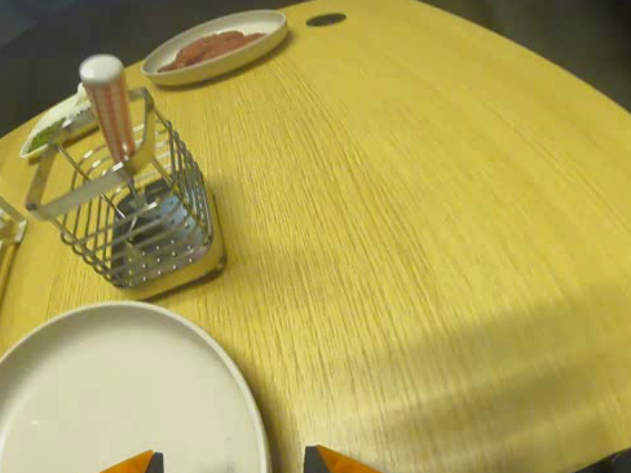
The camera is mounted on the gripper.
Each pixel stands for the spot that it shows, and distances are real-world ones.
- distance the spot at pixel 247,228 to the spot at pixel 159,471: 17 centimetres.
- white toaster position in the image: No white toaster in this image.
- the spot at pixel 20,407 depth value: 19 centimetres.
- depth at the small dish located at 216,47: 51 centimetres.
- plate (x, y): 107,419
